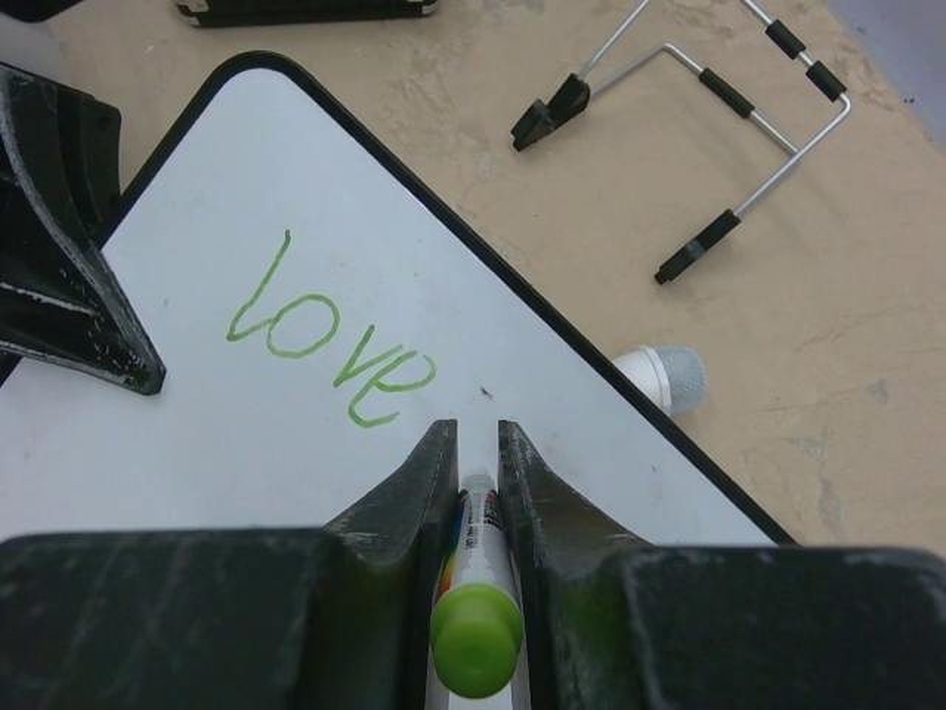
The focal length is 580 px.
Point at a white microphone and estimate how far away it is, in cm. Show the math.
Position in the image: (668, 376)
Endpoints: (642, 346), (698, 402)
Size in pixels = √((698 - 642)² + (402 - 346)²) = 79 px
True size ≈ 4.8 cm
Distance = focal length × true size / size in pixels = 580 × 4.8 / 79 = 35.2 cm
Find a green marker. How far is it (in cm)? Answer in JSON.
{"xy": [478, 617], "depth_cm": 7.4}
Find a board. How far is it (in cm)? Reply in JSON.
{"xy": [327, 314], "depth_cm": 21.7}
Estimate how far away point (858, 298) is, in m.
0.42
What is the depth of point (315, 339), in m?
0.22
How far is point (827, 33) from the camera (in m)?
0.50
